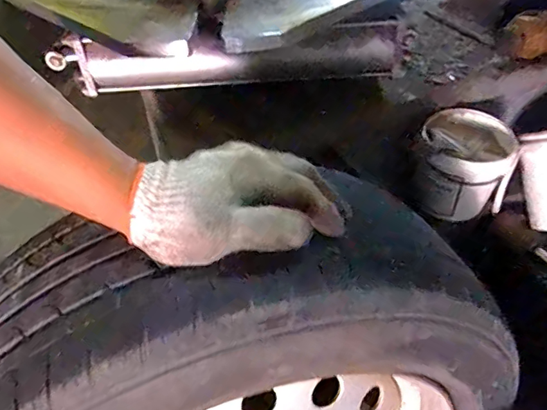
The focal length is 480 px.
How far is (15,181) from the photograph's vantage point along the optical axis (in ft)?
1.005

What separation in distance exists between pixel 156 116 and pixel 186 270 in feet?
1.396

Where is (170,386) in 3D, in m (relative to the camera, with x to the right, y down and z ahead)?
(-0.065, 0.115, 0.302)

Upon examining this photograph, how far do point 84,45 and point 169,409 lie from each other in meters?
0.417

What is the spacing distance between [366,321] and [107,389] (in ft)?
0.563

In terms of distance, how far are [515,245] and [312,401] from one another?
0.482m

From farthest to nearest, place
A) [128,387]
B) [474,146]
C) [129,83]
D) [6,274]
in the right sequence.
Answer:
[474,146] → [129,83] → [6,274] → [128,387]

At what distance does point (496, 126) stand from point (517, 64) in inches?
5.54

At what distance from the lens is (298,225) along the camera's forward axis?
0.999ft

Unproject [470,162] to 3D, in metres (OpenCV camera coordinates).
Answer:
(0.255, -0.055, 0.615)

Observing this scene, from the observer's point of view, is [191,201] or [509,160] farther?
[509,160]

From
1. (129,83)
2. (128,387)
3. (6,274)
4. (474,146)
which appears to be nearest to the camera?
(128,387)

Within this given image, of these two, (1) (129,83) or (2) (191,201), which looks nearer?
(2) (191,201)

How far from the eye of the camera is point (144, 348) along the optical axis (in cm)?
29.1

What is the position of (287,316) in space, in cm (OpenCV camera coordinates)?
(0.9, 7.2, 30.8)

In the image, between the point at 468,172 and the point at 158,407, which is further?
the point at 468,172

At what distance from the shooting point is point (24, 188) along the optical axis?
1.030 feet

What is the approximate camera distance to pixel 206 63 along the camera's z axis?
1.823 feet

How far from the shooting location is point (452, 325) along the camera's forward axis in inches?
14.84

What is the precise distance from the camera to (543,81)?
30.40 inches

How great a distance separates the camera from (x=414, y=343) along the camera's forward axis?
0.358m

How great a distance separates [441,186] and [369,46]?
0.722 feet

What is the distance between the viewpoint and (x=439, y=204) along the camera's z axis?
69.0 cm
